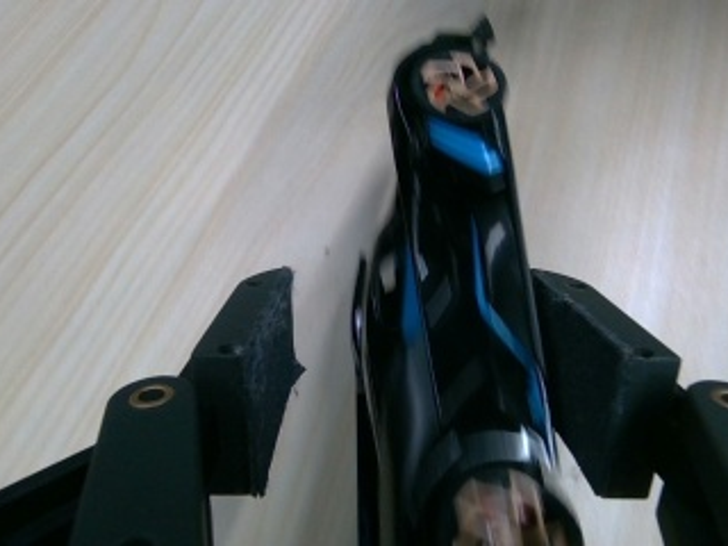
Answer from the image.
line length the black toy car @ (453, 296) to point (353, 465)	8 centimeters
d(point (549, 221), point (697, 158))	6 centimeters
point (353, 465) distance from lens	14 centimeters
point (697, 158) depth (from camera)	17 centimeters
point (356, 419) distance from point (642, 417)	9 centimeters
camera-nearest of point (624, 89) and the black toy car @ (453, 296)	The black toy car @ (453, 296)
